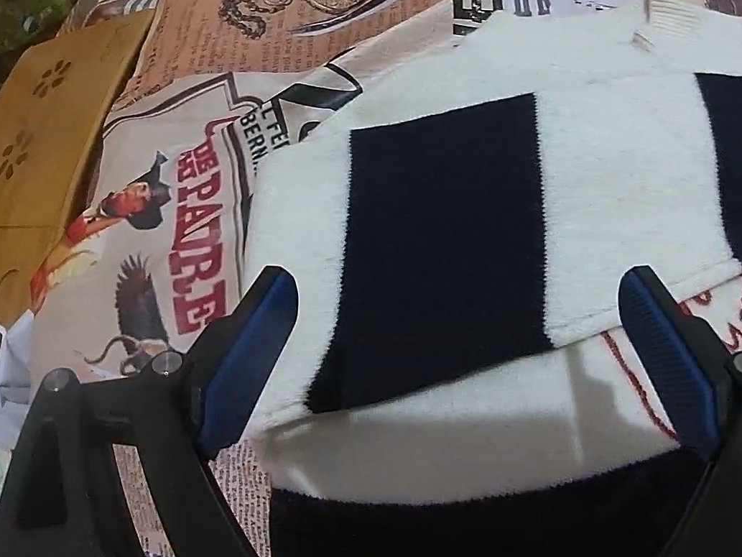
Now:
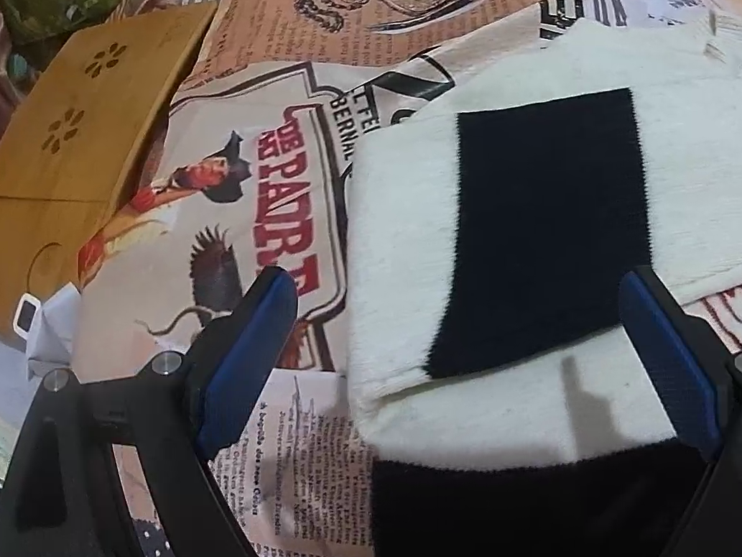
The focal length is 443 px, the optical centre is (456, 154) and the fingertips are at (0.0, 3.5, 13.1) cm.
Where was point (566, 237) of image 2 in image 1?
[453, 266]
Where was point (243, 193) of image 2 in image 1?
[163, 218]
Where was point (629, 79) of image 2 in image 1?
[539, 80]
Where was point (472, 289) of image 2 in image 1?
[358, 323]
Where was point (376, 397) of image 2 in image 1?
[263, 430]
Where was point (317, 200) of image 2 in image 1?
[226, 224]
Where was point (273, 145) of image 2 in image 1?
[190, 166]
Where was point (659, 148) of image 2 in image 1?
[563, 162]
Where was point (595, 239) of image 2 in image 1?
[485, 268]
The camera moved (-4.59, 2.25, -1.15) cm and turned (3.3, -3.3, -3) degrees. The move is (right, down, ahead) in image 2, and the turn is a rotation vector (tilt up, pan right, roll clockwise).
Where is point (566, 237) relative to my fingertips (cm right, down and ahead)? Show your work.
In image 1: (453, 266)
Lens distortion: small
Corrected for the turn = (453, 266) rotated by (-3.3, 3.3, 3) degrees = (472, 294)
Parallax in x = 472 − 566 = -94 px
Pixels from centre = 472 − 456 = 16 px
Depth = (focal length × move right − pixels from centre × move ahead) ÷ parallax = (443 × (-4.59) − 16 × (-1.15)) ÷ (-94) = (-2033.37 − (-18.4)) ÷ (-94) = -2014.97 ÷ (-94) = 21.4 cm
Right of the camera ≈ 5.5 cm
Down from the camera ≈ 4.2 cm
From the fingertips = (right, down, depth) − fingertips = (5.5, 4.2, 21.4) − (0.0, 3.5, 13.1) = (5.5, 0.7, 8.3) cm
Is that point where the fingertips would close? no
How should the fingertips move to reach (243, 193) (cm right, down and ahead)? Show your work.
In image 1: (163, 218)
Lens distortion: too large to triangulate
Estimated depth ≈ 27.6 cm
Right of the camera ≈ -14.5 cm
Down from the camera ≈ 2.7 cm
From the fingertips = (right, down, depth) − fingertips = (-14.5, 2.7, 27.6) − (0.0, 3.5, 13.1) = (-14.5, -0.8, 14.5) cm
Is that point where the fingertips would close? no
